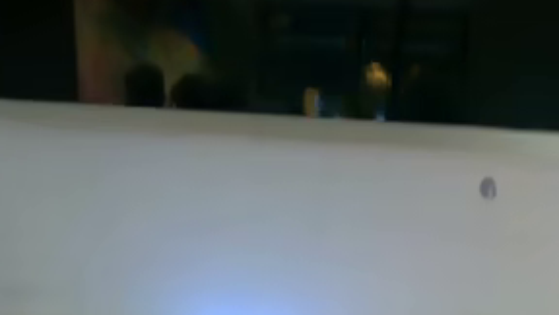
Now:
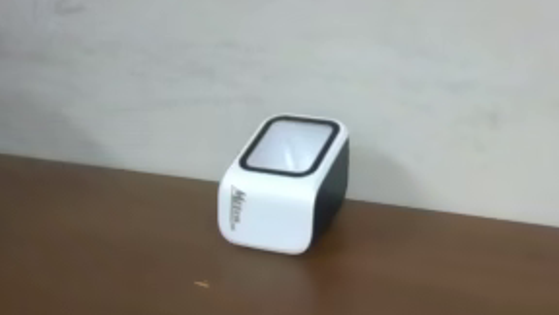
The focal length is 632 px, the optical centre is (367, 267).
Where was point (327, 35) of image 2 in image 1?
out of view
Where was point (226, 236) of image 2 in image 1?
out of view
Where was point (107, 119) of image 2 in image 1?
out of view
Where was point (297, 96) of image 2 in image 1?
out of view
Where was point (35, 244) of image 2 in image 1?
out of view
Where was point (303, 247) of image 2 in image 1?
out of view
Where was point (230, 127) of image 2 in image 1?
out of view
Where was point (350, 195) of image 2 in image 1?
out of view
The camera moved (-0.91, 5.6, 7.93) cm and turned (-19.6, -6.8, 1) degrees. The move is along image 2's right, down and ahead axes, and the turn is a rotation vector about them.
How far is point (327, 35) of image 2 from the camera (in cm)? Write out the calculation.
In image 1: out of view, so can't triangulate
Depth by eye ~ 59.8 cm
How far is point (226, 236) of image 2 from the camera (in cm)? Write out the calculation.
In image 1: out of view, so can't triangulate
Depth by eye ~ 56.0 cm
